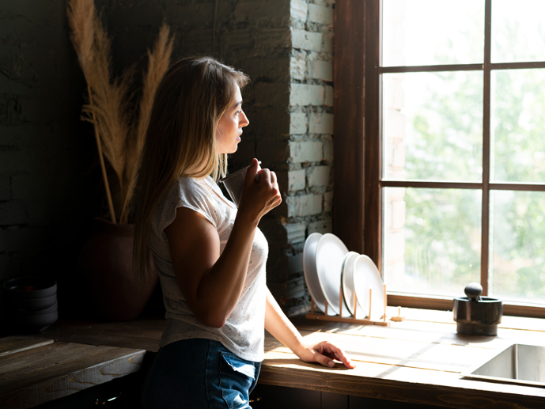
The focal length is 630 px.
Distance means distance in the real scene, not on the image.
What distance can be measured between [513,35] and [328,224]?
3.34 feet

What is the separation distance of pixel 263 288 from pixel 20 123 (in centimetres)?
120

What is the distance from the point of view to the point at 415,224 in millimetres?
2534

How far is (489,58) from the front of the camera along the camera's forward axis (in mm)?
2376

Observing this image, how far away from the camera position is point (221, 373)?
1.45m

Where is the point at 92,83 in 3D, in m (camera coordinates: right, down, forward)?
(-0.66, -0.45, 2.35)

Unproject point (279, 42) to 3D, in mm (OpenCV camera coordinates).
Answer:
(26, -595, 2320)

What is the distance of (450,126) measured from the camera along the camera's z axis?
8.07 ft

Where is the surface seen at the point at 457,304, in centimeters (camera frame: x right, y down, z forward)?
(62, 33, 211)

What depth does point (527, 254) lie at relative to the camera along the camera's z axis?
2.35m

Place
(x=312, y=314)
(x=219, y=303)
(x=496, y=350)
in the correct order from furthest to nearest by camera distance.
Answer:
1. (x=312, y=314)
2. (x=496, y=350)
3. (x=219, y=303)

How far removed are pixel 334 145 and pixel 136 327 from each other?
1075 millimetres

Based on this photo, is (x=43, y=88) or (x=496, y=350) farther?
(x=43, y=88)

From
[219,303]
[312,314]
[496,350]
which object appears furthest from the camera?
[312,314]

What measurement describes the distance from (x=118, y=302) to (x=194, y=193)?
3.23ft

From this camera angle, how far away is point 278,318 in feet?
5.94

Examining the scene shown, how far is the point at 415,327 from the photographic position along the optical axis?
7.21ft

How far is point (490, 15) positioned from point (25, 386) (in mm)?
1999

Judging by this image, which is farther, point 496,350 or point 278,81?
point 278,81

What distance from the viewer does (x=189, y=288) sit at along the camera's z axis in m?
1.35

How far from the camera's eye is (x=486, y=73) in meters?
2.38

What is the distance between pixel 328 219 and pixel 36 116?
1.20 m

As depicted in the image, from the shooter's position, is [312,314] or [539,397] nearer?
[539,397]
